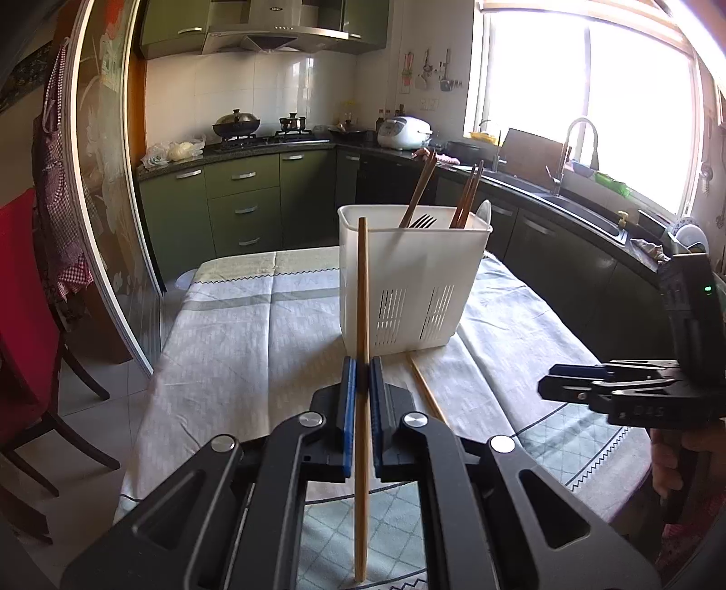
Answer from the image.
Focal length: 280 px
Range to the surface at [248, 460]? Looks like 0.064m.
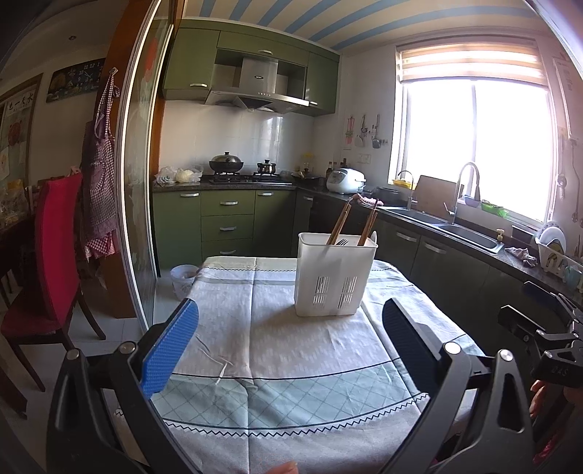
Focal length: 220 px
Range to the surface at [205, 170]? Looks like 2.060m.
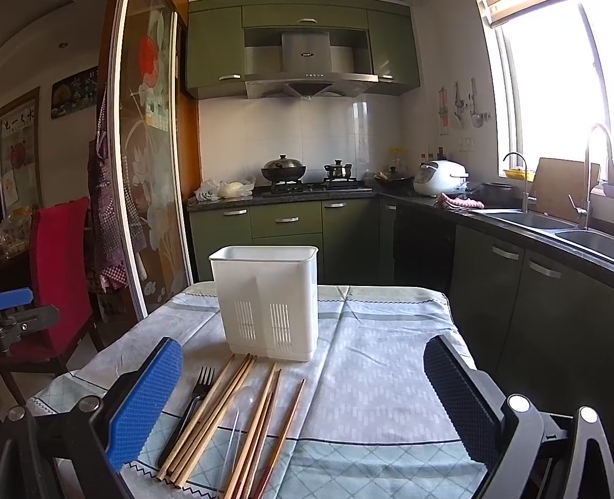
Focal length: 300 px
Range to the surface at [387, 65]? Looks like 1.868m.
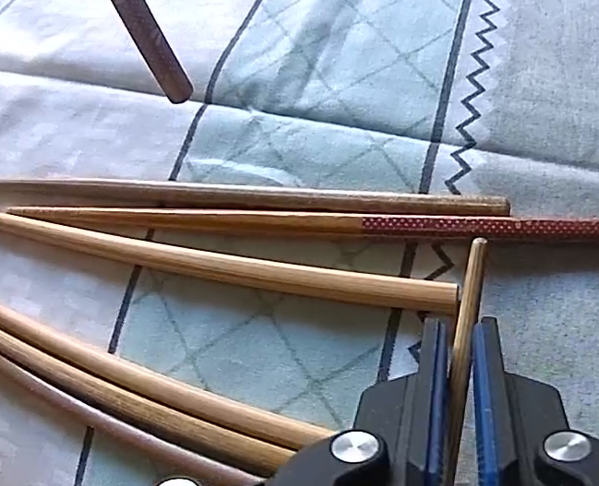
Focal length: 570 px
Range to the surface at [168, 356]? Looks like 0.160m.
